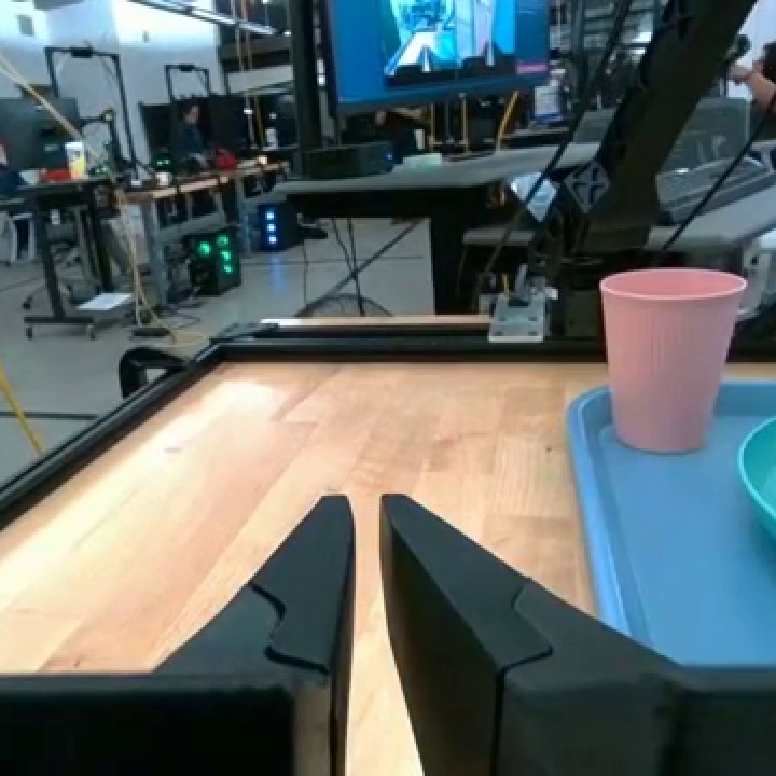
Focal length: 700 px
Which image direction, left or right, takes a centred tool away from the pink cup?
left
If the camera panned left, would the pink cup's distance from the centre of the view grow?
yes
